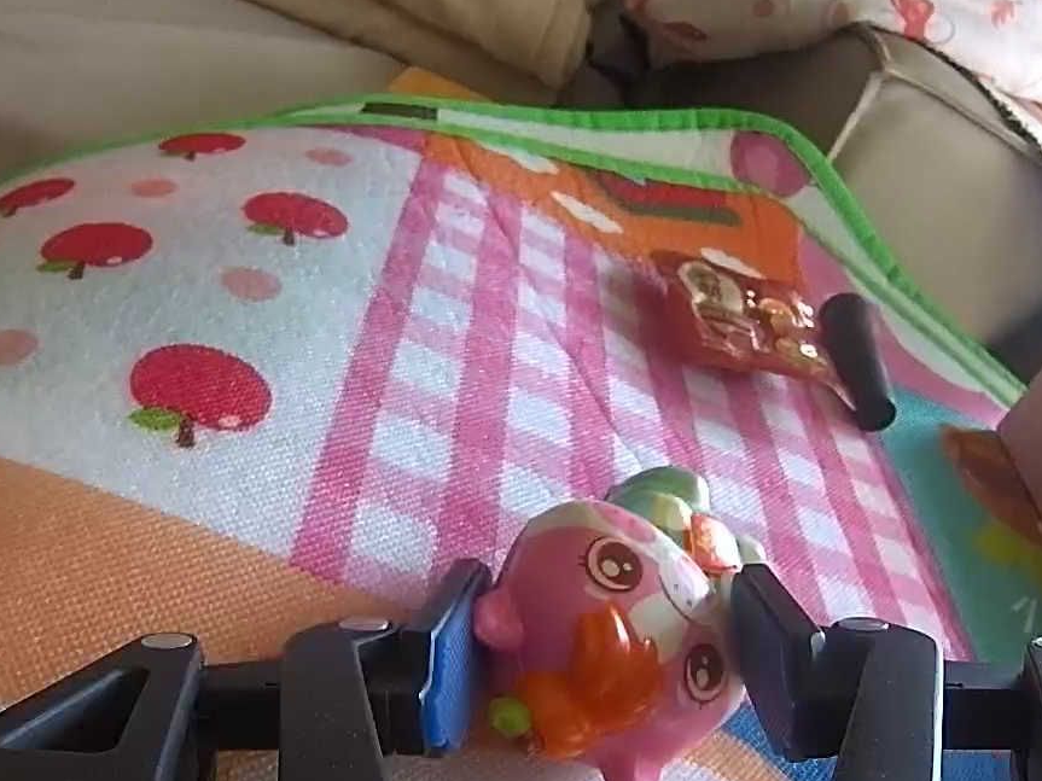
Q: Let me know the depth of the mat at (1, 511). (Unit: cm) Reply in plain English.
A: About 12.9cm.
Q: Could you tell me the width of the pink toy pig, in cm? Reply in plain English.
A: 4.0cm
